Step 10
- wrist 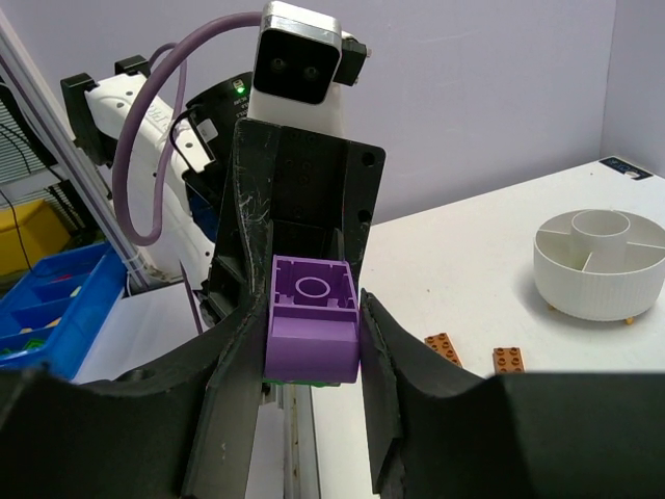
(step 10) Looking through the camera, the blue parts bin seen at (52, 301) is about 830 mm away.
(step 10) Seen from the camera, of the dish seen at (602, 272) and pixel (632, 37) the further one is pixel (632, 37).
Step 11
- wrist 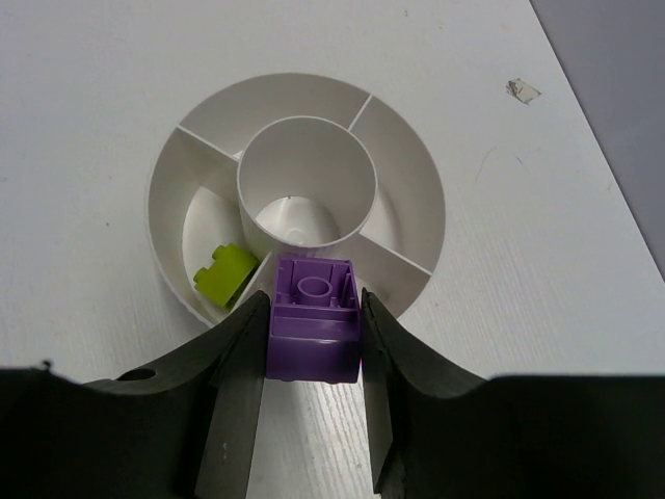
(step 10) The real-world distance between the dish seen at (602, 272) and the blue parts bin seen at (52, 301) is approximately 973 mm.
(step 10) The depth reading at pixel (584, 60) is 788 mm.
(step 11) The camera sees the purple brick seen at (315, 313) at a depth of 140 mm.
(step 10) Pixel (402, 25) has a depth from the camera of 717 mm.
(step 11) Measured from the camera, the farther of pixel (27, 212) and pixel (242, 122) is pixel (27, 212).
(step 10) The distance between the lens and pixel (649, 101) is 735 mm.
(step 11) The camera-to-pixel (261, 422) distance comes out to 260 mm.
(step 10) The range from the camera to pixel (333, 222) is 227 mm.
